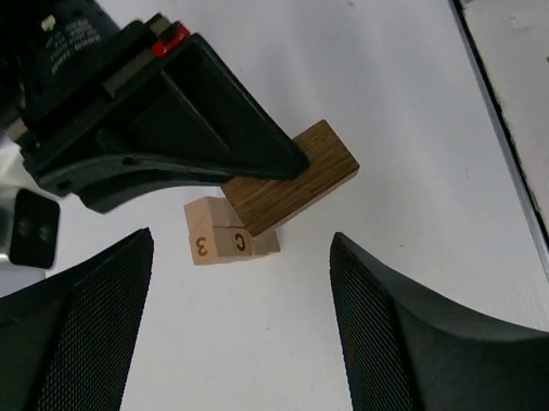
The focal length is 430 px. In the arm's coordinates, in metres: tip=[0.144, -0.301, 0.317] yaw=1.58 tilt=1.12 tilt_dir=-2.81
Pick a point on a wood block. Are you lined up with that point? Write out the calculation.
Wood block: pixel (265, 204)
Going straight down, the gripper lands at: (429, 249)
Gap right in the picture ≈ -0.018 m
Gap up in the picture ≈ 0.018 m
Picture right, in the arm's axes = (cos(yaw), sin(yaw)) = (cos(1.58), sin(1.58)) = (-0.009, 1.000)
Picture up, in the arm's axes = (-sin(yaw), cos(yaw)) = (-1.000, -0.009)
Move = gap right · picture right + gap up · picture up = -0.018 · (-0.009, 1.000) + 0.018 · (-1.000, -0.009) = (-0.018, -0.018) m
Goal = tip + move = (0.144, -0.301) + (-0.018, -0.018) = (0.126, -0.319) m
Length of the move = √((-0.018)² + (-0.018)²) = 0.025 m
Lined up (within 0.02 m)? 0.025 ≥ 0.02, so no
